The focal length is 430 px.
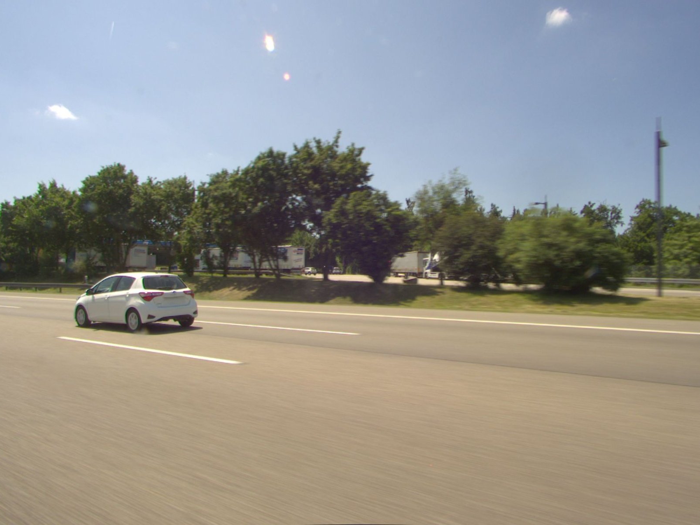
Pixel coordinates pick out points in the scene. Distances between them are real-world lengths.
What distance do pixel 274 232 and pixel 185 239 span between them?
11459 mm

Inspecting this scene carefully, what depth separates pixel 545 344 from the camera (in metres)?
8.85

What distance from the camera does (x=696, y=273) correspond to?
37.4 meters

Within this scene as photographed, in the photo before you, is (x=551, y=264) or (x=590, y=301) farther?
(x=551, y=264)

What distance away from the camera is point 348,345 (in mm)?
8749

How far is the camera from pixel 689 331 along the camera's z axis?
10308 mm

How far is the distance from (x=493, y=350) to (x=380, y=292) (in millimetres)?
17712

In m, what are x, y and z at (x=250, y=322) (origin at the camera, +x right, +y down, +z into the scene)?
(-2.94, 1.72, 12.74)

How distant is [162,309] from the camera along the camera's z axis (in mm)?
10499

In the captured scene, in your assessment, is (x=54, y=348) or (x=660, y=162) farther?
(x=660, y=162)

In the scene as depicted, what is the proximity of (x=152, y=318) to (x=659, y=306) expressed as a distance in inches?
767

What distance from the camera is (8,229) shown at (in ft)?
168

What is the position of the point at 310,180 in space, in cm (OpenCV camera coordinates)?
(-272, -544, 2963)

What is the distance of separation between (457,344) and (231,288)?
26.8 meters

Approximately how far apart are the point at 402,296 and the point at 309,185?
12.9 metres

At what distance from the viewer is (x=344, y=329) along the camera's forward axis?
436 inches

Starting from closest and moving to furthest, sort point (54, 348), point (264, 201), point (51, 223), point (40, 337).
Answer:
point (54, 348) → point (40, 337) → point (264, 201) → point (51, 223)

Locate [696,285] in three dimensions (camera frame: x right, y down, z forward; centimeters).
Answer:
(2931, 184, 3582)

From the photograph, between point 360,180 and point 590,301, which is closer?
point 590,301

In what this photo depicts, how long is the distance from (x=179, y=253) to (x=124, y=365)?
112 ft

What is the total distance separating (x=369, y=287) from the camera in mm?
26975

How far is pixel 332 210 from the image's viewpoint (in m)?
27.7

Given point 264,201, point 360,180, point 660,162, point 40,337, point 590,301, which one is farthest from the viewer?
point 264,201
